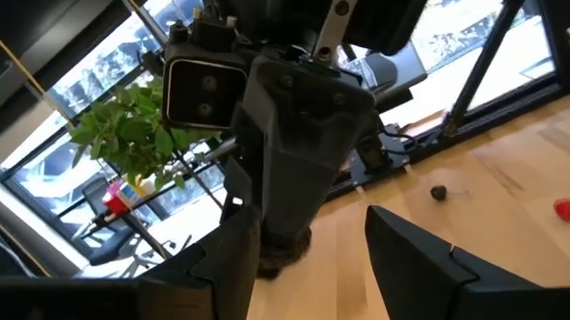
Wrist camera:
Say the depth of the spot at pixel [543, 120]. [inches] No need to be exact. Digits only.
21
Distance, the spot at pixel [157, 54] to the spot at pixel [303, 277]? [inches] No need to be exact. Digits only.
36
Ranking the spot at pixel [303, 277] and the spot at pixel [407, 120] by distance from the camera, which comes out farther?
spot at pixel [407, 120]
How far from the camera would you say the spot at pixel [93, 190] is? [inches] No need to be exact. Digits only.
132
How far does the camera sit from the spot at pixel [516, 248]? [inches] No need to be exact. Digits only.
15
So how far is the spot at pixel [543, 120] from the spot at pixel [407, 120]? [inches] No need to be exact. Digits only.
12
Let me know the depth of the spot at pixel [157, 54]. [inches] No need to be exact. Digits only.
42
